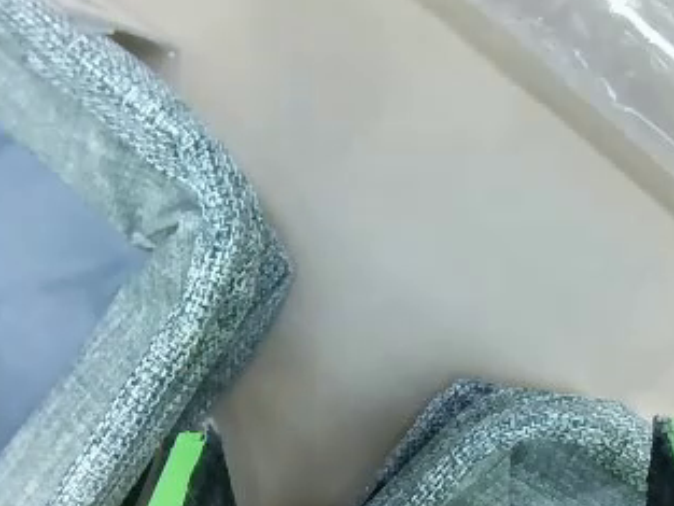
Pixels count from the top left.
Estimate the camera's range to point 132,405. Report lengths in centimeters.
About 15.4 centimetres
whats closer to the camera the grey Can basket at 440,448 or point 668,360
The grey Can basket at 440,448
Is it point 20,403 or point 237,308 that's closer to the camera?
Point 237,308
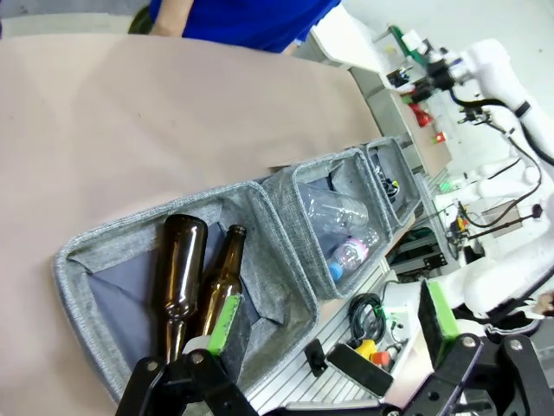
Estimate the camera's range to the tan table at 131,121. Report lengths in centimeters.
About 40.2 centimetres
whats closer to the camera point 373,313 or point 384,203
Point 384,203
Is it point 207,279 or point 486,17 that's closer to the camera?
Point 207,279
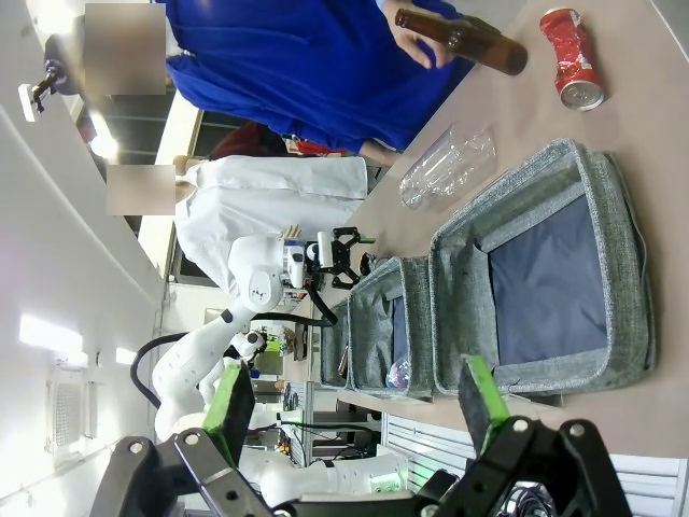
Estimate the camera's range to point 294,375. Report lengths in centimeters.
About 259.9 centimetres
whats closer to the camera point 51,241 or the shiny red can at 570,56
The shiny red can at 570,56
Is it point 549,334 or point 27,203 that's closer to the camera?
Point 549,334
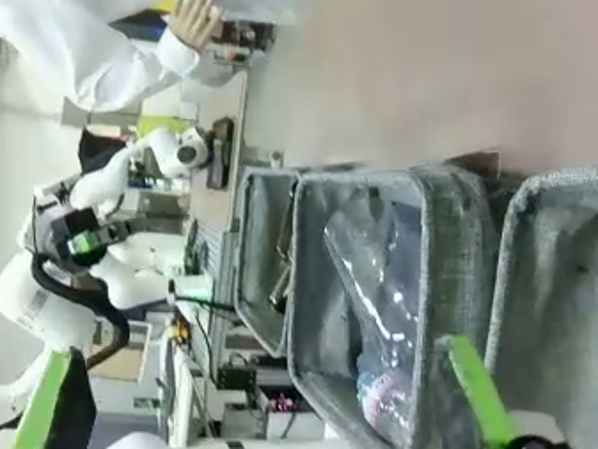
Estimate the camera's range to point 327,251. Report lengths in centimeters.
About 67.8 centimetres
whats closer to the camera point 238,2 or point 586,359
Point 586,359
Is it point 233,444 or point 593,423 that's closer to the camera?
Point 593,423
